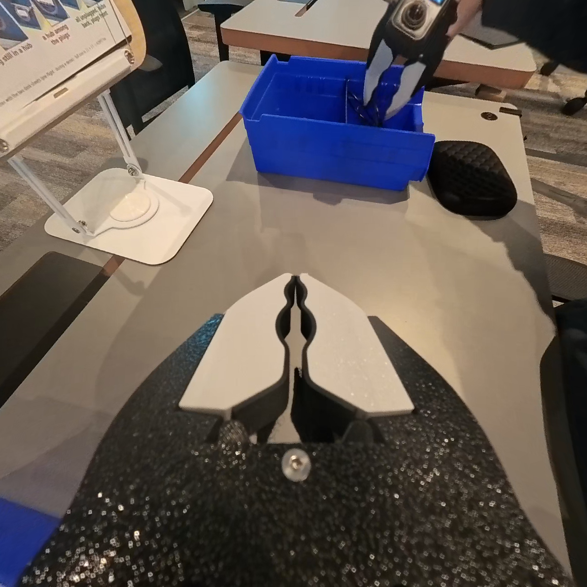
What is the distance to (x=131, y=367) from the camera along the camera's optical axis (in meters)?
0.283

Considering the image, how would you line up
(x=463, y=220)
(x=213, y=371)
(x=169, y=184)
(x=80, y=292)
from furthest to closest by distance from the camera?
(x=169, y=184) > (x=463, y=220) > (x=80, y=292) > (x=213, y=371)

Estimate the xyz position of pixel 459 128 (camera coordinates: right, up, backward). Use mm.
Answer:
(354, 352, -526)

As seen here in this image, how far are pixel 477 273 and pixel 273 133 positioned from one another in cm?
36.6

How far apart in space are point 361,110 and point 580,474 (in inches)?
23.89

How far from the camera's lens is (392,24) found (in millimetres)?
256

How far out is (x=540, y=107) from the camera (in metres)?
1.949

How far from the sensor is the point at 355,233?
1.262 feet

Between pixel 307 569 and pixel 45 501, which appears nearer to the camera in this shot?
pixel 307 569

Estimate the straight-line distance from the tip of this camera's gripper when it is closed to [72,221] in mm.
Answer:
370

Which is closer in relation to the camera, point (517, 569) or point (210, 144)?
point (517, 569)

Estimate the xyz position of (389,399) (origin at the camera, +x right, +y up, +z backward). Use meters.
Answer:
(0.026, -0.028, -0.066)

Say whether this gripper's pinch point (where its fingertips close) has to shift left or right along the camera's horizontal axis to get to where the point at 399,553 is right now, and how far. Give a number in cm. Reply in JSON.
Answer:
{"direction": "right", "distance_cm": 1.6}

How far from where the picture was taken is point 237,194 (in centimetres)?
42.5

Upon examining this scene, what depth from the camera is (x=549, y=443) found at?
251 millimetres

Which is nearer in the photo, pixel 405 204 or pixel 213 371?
pixel 213 371

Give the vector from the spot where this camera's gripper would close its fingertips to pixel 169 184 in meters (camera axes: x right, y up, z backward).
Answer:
(-0.217, 0.182, -0.286)

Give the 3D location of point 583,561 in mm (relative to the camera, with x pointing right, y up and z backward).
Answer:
(246, -227, -209)

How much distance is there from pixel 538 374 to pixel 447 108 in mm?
594

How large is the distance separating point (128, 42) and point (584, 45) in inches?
21.61

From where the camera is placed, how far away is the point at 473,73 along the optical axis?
1.817 ft

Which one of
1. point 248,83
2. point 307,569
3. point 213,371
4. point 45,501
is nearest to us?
point 307,569

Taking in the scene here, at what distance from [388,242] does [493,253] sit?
0.511 feet

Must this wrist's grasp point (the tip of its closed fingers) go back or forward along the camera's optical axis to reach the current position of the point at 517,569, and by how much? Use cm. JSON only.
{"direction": "back", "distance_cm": 10.6}

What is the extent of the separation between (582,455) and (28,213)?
7.059 feet

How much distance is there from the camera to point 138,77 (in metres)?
0.865

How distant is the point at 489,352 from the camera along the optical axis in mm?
296
